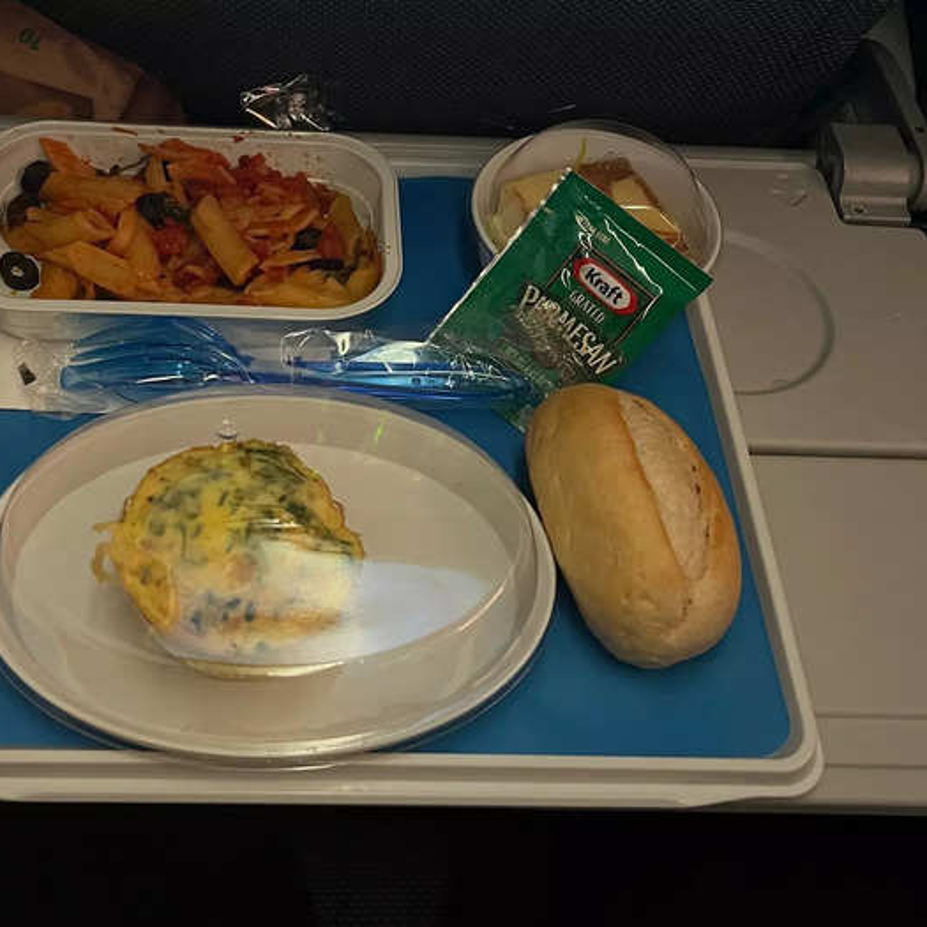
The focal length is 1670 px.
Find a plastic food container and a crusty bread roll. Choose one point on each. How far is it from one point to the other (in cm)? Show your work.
Plastic food container: at (306, 684), depth ≈ 58.1 cm
Crusty bread roll: at (633, 525), depth ≈ 57.5 cm
Gap across the image ≈ 12.6 cm
Depth gap = 58.1 - 57.5 = 0.6 cm
Distance = √(gap across the image² + depth gap²) = √(12.6² + 0.6²) = 12.6 cm
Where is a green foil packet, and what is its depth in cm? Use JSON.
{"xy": [572, 295], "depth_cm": 62.6}
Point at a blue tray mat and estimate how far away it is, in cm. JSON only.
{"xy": [548, 687], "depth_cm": 58.6}
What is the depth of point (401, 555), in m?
0.608
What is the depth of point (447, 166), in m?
0.724
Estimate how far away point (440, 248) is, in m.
0.699
